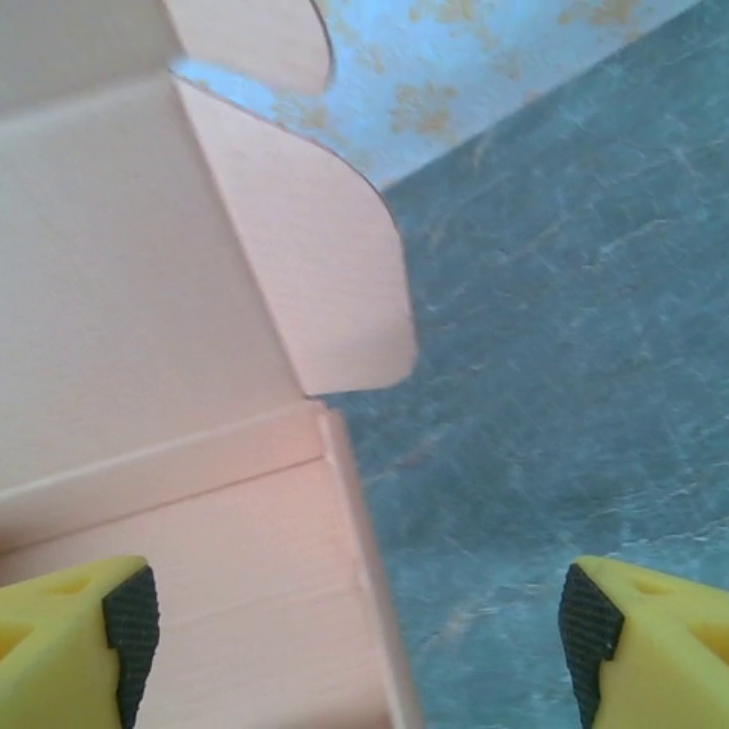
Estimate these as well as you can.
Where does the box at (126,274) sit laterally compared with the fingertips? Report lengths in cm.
left by 5.0 cm
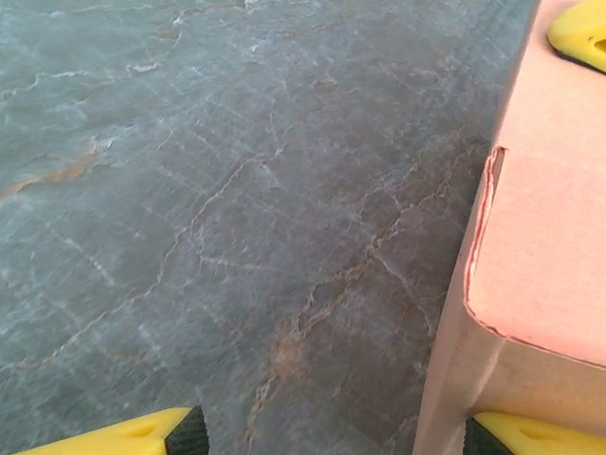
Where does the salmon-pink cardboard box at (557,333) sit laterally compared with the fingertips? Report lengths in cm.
right by 3.6 cm
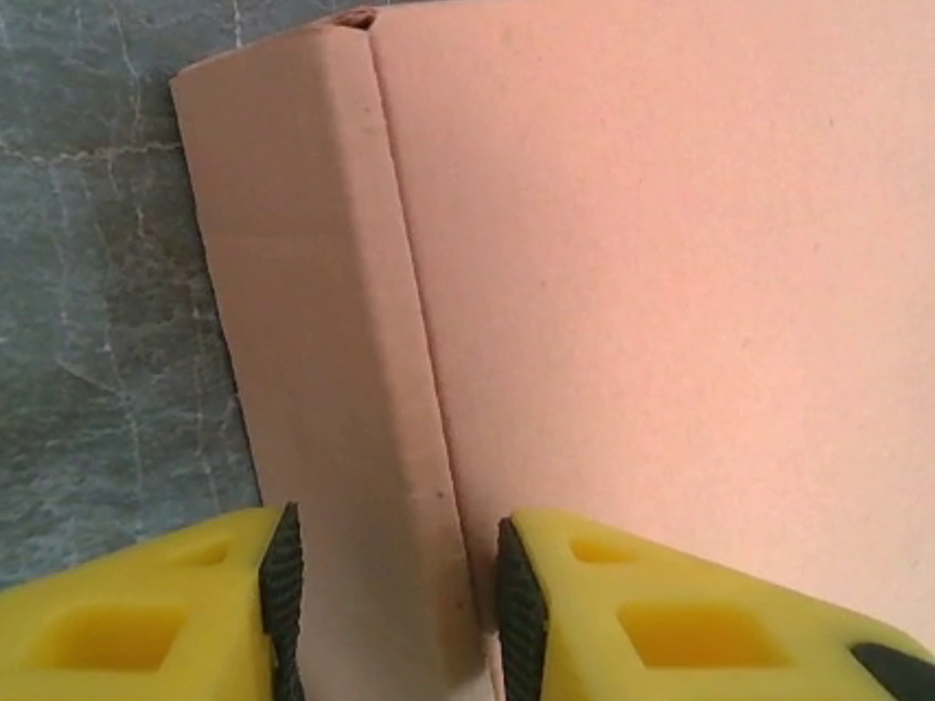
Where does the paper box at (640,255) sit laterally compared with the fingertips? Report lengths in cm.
right by 3.0 cm
